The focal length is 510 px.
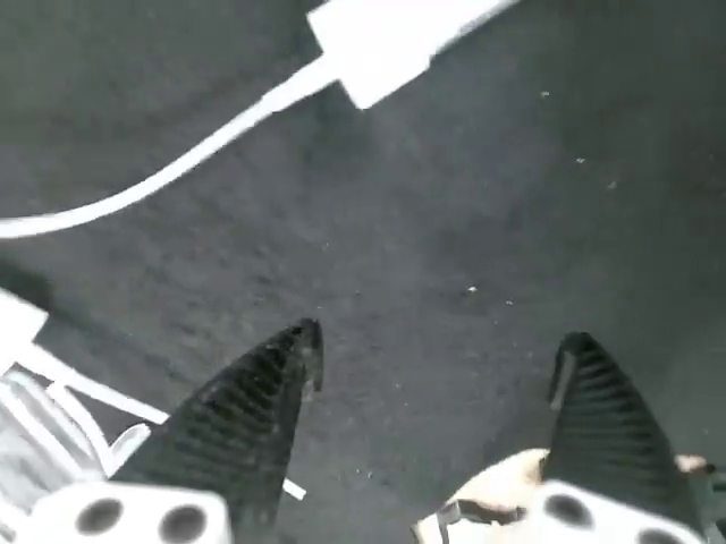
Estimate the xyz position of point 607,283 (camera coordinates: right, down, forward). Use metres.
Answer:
(0.075, 0.004, 0.164)

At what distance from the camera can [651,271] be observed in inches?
6.38

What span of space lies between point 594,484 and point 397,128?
0.301 feet

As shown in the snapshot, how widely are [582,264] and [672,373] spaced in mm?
63

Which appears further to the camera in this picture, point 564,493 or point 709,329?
point 709,329

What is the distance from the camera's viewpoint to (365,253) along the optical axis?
154mm

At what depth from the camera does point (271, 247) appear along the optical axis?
152 mm

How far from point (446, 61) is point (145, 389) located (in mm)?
145

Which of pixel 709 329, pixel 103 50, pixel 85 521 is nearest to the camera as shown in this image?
pixel 85 521

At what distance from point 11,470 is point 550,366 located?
18.8cm

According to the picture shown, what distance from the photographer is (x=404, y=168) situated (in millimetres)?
138

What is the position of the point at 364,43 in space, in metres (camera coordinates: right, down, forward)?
(-0.002, -0.054, 0.121)

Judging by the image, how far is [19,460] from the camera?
17.4 centimetres

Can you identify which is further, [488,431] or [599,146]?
[488,431]

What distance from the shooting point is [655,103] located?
0.437 ft

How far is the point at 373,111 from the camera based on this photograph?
0.13m

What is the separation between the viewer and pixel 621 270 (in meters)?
0.16

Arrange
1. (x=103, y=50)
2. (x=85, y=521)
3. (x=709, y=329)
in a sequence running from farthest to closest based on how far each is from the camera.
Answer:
(x=709, y=329), (x=103, y=50), (x=85, y=521)

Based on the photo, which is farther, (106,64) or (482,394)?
(482,394)

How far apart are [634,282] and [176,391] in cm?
15.8

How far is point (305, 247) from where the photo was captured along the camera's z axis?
0.15m

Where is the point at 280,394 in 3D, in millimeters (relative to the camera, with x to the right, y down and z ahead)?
(-19, 26, 108)

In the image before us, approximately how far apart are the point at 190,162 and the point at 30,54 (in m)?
0.04
